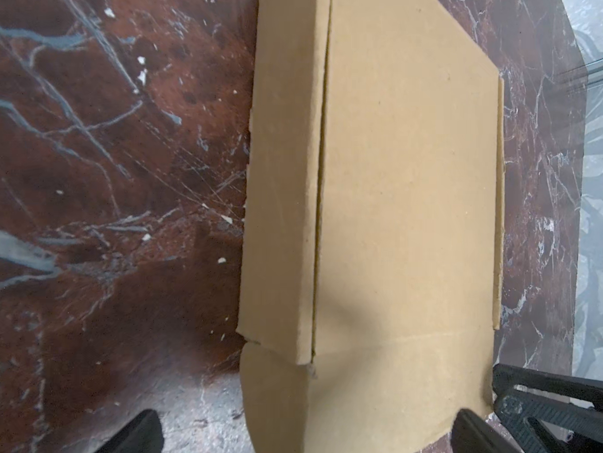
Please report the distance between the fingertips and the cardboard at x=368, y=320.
1.7 in
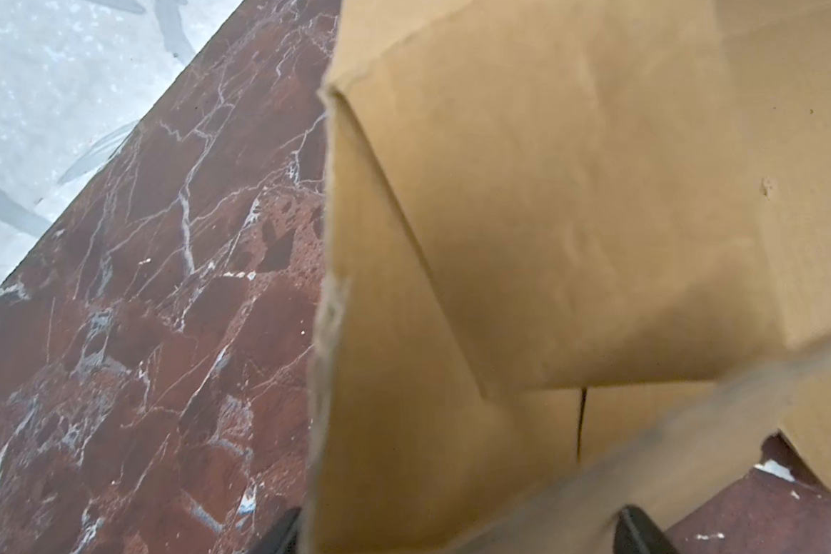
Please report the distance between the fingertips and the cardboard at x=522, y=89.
3.1 in
